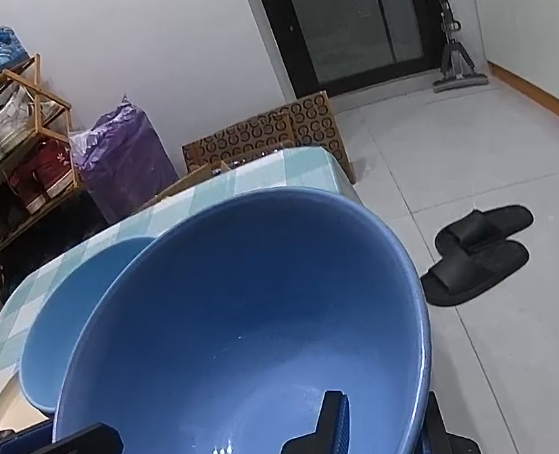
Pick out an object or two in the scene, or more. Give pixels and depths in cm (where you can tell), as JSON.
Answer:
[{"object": "smaller light blue bowl", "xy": [86, 309]}, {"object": "large blue bowl", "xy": [236, 349], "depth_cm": 20.7}, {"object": "purple bag", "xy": [121, 153], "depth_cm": 107.7}]

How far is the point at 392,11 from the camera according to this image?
1.728m

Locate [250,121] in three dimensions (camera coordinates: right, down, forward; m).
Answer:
(-0.102, -0.337, 1.300)

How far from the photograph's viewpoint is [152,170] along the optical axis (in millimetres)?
1211

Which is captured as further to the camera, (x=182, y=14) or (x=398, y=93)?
(x=398, y=93)

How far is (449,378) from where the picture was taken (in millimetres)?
691

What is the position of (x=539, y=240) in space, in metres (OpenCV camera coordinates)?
(0.624, 0.012, 0.867)

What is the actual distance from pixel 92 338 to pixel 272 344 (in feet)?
0.306

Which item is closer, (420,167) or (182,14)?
(182,14)

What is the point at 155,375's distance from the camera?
0.199 meters

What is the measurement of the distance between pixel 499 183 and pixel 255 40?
33.66 inches

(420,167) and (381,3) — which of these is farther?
(381,3)

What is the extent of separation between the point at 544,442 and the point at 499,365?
0.183 meters

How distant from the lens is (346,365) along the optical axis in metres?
0.173

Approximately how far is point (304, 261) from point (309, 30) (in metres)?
1.860

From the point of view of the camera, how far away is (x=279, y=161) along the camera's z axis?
61.4 cm

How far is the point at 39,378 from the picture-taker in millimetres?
287

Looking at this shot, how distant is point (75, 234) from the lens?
4.267 ft
